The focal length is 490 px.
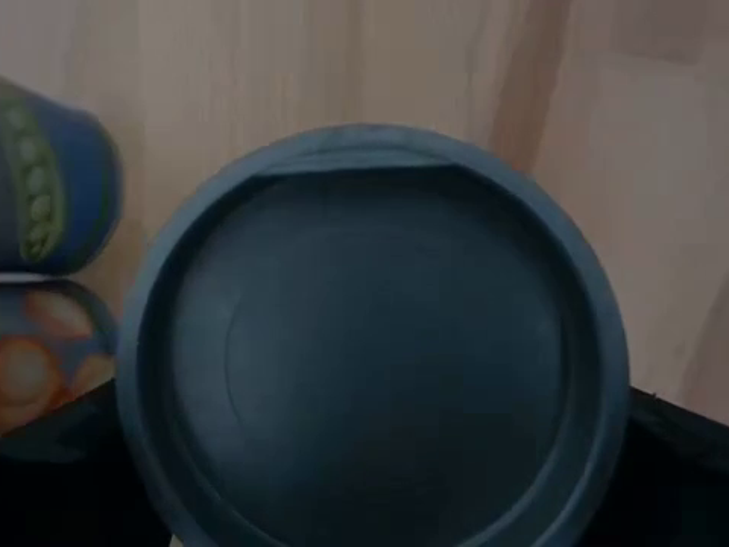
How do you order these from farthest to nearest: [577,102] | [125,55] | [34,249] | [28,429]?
[577,102], [125,55], [34,249], [28,429]

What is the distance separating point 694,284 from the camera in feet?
0.915

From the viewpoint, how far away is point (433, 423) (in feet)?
0.255

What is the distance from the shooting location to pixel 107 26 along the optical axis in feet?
0.584

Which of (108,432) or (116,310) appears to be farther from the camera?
(116,310)

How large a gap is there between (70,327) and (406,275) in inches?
5.17

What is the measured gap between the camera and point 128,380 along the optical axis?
0.069 meters

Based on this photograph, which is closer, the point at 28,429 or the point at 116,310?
the point at 28,429

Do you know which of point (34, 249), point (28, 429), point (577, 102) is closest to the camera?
point (28, 429)

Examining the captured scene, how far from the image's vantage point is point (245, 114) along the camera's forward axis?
16.8cm

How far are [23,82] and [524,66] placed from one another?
257 mm

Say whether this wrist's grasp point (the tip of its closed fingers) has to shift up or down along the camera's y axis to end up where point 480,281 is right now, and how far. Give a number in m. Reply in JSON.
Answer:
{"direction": "up", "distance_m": 0.019}

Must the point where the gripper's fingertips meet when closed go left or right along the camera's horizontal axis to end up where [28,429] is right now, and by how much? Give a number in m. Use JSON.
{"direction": "left", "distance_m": 0.044}

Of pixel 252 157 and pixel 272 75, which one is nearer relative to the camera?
pixel 252 157

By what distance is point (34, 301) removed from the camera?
149 mm

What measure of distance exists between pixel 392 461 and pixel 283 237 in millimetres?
39

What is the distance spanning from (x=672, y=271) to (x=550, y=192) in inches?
3.01

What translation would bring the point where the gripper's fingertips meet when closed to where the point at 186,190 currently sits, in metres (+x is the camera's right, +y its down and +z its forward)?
(-0.064, -0.050, 0.062)

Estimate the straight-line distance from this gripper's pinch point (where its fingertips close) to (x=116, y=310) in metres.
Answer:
0.115

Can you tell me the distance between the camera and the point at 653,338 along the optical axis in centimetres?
28.2

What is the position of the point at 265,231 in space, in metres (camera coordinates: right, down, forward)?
(-0.016, -0.007, 0.076)

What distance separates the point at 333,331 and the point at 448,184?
0.094 feet

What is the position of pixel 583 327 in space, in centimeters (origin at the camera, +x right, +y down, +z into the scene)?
(3.1, 0.8, 7.3)

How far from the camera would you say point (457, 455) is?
0.253 feet

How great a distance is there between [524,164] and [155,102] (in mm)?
207

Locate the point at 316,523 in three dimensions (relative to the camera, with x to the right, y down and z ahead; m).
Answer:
(-0.008, 0.039, 0.076)

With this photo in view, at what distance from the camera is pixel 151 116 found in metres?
0.174
